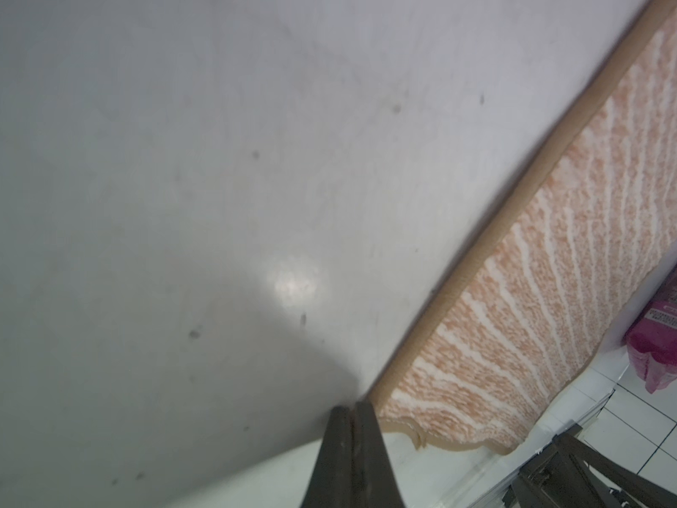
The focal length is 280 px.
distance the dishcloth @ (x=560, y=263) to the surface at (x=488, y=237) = 5.2 centimeters
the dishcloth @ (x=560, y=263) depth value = 11.8 centimeters
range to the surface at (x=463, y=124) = 6.8 centimeters
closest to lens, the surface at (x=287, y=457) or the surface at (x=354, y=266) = the surface at (x=354, y=266)
